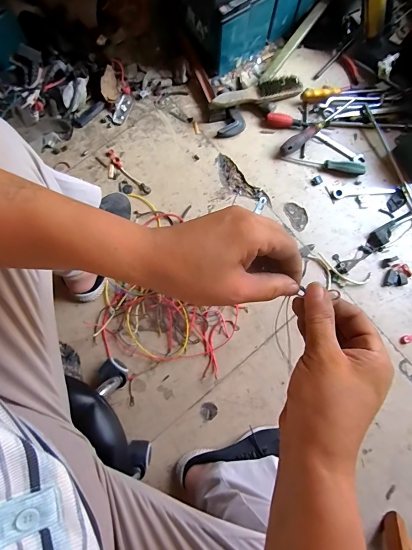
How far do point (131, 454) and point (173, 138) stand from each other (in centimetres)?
69.8

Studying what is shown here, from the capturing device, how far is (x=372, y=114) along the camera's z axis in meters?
0.787

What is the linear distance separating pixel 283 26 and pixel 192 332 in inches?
30.73

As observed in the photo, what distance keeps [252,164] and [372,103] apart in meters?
0.335

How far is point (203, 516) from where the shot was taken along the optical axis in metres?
0.365

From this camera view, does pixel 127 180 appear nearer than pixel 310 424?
No

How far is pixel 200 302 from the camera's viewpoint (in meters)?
0.237

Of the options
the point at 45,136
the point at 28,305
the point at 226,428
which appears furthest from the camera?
the point at 45,136

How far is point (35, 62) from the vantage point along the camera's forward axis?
704 millimetres

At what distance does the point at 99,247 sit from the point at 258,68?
0.806 meters

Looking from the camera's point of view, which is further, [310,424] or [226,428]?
[226,428]

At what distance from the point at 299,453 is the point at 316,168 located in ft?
2.304

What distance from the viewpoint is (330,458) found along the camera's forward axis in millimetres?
201

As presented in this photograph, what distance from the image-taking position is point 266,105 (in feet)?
2.567

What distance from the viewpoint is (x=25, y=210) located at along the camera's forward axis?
0.703 ft

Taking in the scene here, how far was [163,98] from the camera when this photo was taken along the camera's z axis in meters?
0.794

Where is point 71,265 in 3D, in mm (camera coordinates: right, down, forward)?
(-101, -7, 241)

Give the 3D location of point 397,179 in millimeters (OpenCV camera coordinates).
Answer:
(465, -232, 780)

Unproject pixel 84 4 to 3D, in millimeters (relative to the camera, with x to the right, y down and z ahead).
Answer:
(-274, -607, 721)

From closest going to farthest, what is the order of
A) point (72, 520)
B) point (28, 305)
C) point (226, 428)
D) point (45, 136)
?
point (72, 520)
point (28, 305)
point (226, 428)
point (45, 136)

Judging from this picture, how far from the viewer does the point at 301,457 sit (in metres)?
0.206

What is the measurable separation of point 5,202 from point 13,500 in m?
0.188

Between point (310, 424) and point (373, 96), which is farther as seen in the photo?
point (373, 96)
